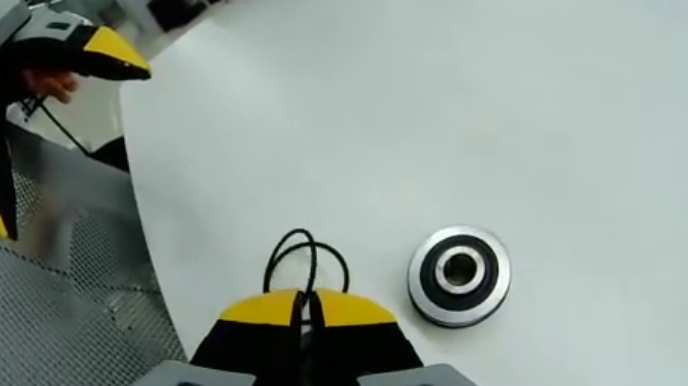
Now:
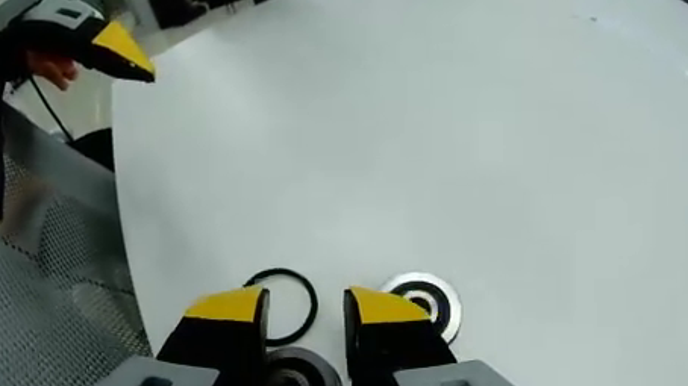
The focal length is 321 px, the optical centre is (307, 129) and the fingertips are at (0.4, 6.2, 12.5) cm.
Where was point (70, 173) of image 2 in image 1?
[87, 181]
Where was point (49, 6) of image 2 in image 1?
[38, 23]
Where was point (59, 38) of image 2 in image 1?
[52, 52]
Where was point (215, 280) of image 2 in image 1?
[241, 268]
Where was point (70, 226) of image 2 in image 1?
[98, 237]
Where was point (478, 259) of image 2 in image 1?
[519, 206]
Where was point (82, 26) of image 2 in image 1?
[72, 36]
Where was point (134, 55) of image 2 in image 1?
[127, 54]
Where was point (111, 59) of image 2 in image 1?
[106, 63]
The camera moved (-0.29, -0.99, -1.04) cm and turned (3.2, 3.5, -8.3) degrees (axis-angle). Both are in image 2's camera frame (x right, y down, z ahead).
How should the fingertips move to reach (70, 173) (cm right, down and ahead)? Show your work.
Same point in image 1: (87, 181)
Lens distortion: too large to triangulate
Estimated depth ~ 23.4 cm
Right of the camera ~ -21.7 cm
Down from the camera ~ 4.0 cm
Offset = (right, down, depth) - fingertips = (-21.7, 4.0, 23.4) - (0.4, 6.2, 12.5) = (-22.1, -2.2, 10.9) cm
Between the fingers? no
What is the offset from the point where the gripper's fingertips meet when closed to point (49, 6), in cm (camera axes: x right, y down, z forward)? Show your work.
Same point in image 1: (38, 23)
Lens distortion: too large to triangulate
Estimated depth ~ 15.5 cm
Right of the camera ~ -17.7 cm
Down from the camera ~ -8.4 cm
Offset = (right, down, depth) - fingertips = (-17.7, -8.4, 15.5) - (0.4, 6.2, 12.5) = (-18.1, -14.6, 3.0) cm
Between the fingers? no
